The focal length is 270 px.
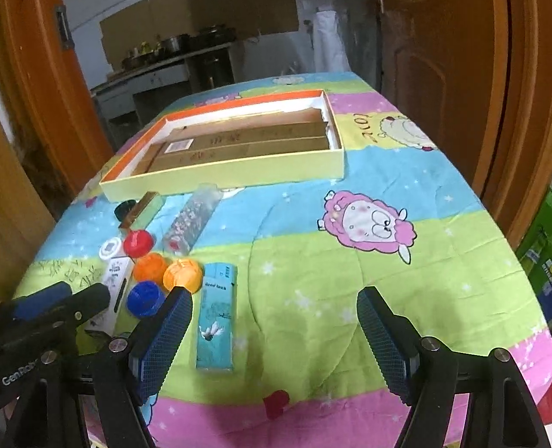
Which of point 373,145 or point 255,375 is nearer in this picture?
point 255,375

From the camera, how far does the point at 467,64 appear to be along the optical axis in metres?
0.426

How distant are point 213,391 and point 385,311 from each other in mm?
108

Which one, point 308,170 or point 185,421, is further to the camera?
point 308,170

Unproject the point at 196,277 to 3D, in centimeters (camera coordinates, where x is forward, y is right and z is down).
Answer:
(18.9, -5.9, 4.0)

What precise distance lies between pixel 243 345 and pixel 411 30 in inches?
40.16

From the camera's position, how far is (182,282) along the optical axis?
0.187 meters

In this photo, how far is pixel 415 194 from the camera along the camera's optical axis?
9.04 inches

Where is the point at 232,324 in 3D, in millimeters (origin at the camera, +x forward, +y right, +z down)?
(158, -27, 63)

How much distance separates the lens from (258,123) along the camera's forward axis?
0.401 meters

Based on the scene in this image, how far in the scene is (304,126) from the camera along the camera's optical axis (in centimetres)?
35.6

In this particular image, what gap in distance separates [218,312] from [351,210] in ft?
0.458

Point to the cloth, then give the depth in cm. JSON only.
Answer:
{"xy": [367, 269], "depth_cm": 18.0}

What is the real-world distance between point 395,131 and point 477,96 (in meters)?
0.356

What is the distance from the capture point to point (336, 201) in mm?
238

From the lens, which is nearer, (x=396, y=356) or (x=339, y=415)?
(x=396, y=356)

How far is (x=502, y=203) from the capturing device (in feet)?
1.525

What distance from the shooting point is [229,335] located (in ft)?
0.494

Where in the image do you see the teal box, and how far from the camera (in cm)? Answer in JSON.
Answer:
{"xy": [216, 316], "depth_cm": 15.9}
